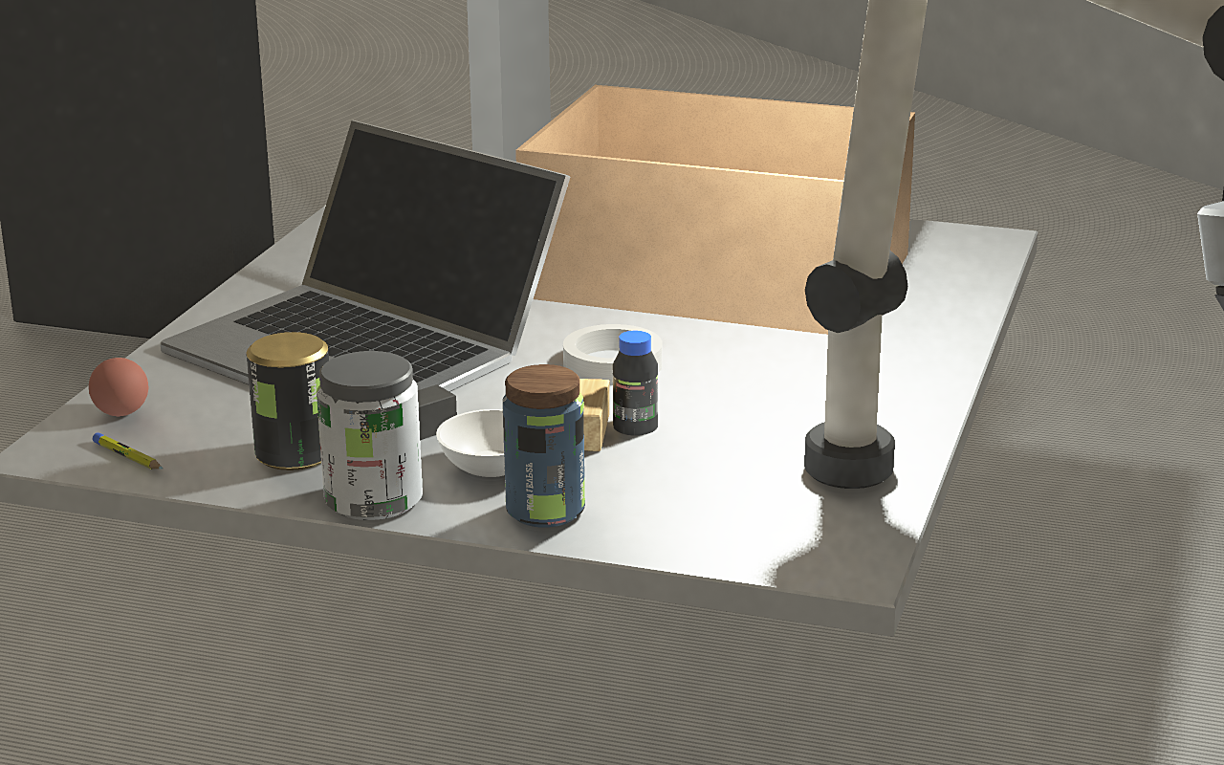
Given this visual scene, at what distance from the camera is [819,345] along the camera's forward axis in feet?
7.192

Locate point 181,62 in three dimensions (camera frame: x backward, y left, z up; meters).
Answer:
(-3.568, 0.729, 0.542)

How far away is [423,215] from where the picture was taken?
224.6 cm

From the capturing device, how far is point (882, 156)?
1769 mm

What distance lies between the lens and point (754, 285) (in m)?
2.224

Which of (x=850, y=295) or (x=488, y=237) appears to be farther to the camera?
(x=488, y=237)

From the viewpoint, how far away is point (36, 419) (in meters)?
3.508

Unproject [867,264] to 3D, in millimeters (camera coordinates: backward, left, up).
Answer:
(-1817, -221, 102)

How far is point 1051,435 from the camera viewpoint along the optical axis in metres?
3.420

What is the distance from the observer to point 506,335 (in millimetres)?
2158

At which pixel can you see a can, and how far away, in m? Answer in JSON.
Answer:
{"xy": [286, 399], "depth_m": 1.903}

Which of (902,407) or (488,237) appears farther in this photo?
(488,237)

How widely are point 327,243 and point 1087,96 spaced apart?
9.383 feet

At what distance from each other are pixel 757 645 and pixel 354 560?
0.620 meters

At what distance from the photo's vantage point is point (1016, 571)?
9.885 feet

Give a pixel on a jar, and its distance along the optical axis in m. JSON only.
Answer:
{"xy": [369, 435], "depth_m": 1.806}

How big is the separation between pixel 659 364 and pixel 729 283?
0.154 meters

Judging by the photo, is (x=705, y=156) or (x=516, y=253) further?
(x=705, y=156)

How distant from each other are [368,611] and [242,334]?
0.812 m
